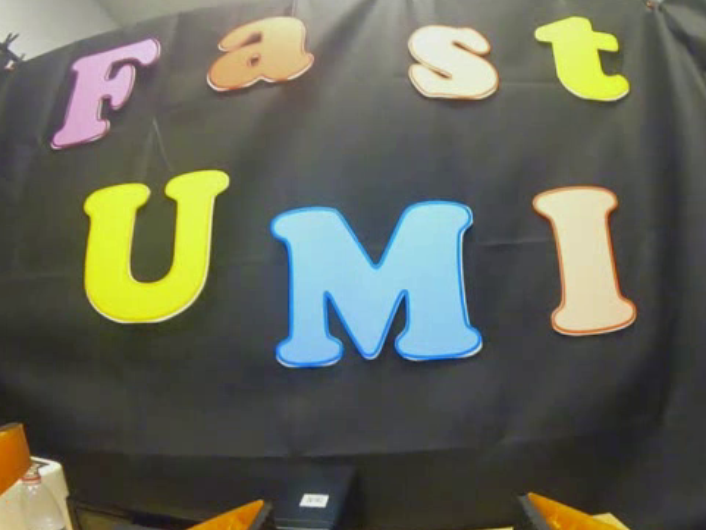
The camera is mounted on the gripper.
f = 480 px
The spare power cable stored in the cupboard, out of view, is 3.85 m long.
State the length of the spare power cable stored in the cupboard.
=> The spare power cable is 3.85 m long.
Depth reading at the point at (518, 34), in centimetres? Tell me briefly.
=> That's 92 cm.
Could you check if the point at (363, 423) is closer to the camera than 100 cm? True or false?
=> True
Which of the bottle at (46, 524) and the point at (339, 320) is at the greater distance from the camera? Tell me briefly.
=> It would be the point at (339, 320).
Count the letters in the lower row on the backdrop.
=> Three letters
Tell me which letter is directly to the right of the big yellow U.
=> The blue M is directly to the right of the yellow U.
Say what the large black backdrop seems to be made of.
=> Fabric or cloth
